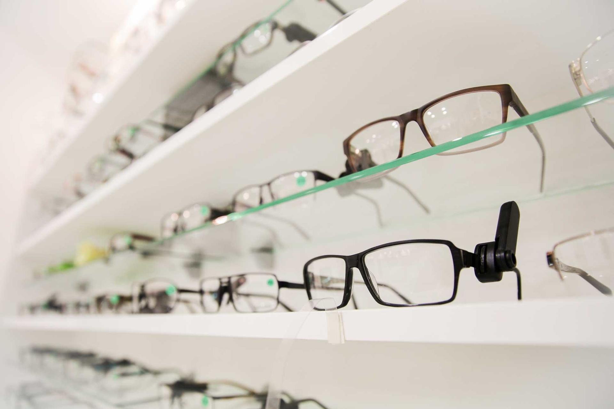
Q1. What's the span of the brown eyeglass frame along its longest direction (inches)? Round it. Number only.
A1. 5

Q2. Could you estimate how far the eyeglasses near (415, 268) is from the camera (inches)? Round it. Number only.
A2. 12

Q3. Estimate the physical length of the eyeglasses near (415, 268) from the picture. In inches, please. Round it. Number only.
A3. 6

